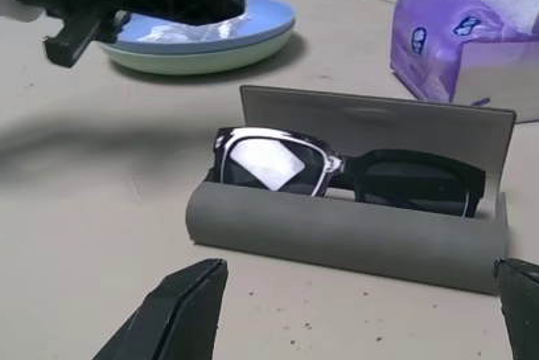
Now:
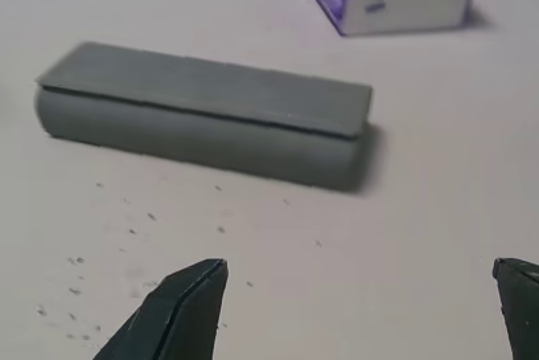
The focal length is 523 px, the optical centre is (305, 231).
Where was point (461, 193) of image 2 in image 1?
out of view
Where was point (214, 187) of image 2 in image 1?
[362, 292]
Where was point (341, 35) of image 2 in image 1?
hidden
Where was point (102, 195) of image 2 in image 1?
[256, 302]
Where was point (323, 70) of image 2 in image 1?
hidden
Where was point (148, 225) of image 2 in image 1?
[308, 334]
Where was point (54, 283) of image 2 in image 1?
out of view
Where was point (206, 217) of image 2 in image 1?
[362, 324]
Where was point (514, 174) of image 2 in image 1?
out of view
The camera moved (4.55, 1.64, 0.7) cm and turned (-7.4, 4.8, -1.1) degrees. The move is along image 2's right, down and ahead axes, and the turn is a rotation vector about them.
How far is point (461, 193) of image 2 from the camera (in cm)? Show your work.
Same point in image 1: out of view, so can't triangulate
Depth ≈ 23.7 cm
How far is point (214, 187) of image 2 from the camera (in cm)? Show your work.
Same point in image 1: (362, 292)
Lens distortion: small
Corrected for the turn = (362, 292) rotated by (7.4, -4.8, 1.1) degrees = (317, 225)
Parallax in x = 317 − 214 = 103 px
Pixels from centre = 317 − 305 = 12 px
Depth = (focal length × move right − pixels from centre × move ahead) ÷ parallax = (523 × 4.55 − 12 × 0.7) ÷ 103 = (2379.65 − 8.4) ÷ 103 = 2371.25 ÷ 103 = 23.0 cm
